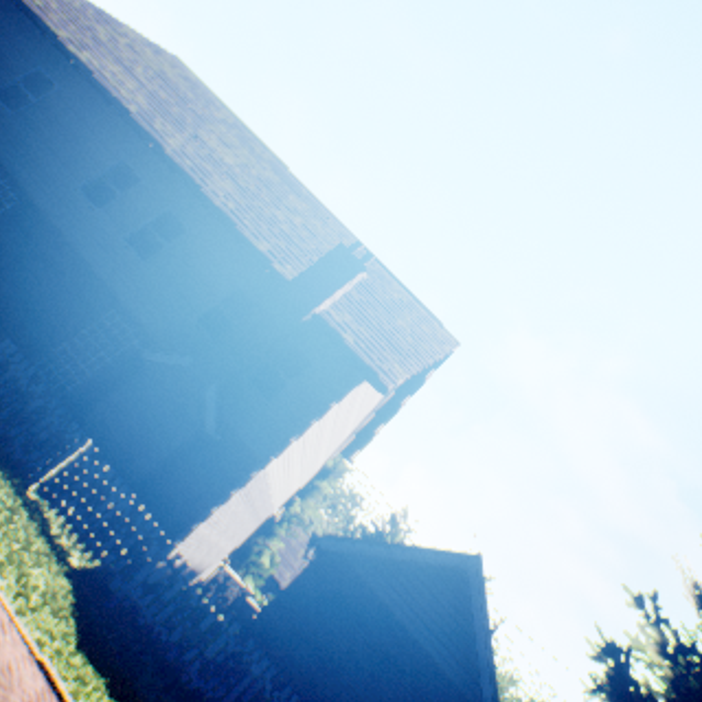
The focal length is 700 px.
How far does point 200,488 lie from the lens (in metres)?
17.3

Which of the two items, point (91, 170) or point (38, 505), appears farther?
point (91, 170)

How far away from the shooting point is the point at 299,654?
16.4 m

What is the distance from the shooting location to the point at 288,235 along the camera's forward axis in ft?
69.0

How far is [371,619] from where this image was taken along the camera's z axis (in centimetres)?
1670

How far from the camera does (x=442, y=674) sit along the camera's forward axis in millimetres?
16457

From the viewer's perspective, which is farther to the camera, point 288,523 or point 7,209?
point 288,523

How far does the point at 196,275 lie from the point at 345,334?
167 inches

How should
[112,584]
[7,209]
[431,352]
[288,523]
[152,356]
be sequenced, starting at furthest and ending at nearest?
[288,523] → [431,352] → [7,209] → [152,356] → [112,584]

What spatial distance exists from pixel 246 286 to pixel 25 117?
802cm

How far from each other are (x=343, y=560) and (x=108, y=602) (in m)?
5.34

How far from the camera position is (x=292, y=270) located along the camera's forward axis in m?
19.4

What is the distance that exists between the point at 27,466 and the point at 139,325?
4996 millimetres

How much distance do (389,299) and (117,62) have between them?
1147cm

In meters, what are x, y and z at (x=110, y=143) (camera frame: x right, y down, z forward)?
(-6.69, -5.92, 19.85)

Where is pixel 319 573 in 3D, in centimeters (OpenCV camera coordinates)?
(-65, 494, 1690)

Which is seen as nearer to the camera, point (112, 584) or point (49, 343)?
point (112, 584)

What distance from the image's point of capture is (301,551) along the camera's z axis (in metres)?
65.6

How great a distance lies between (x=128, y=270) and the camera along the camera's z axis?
1876cm

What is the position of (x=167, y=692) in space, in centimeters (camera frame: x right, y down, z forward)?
(-295, 551, 1277)

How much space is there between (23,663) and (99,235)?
40.6 ft

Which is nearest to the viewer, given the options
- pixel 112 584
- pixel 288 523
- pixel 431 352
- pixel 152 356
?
pixel 112 584

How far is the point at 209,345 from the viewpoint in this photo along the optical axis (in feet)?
58.0
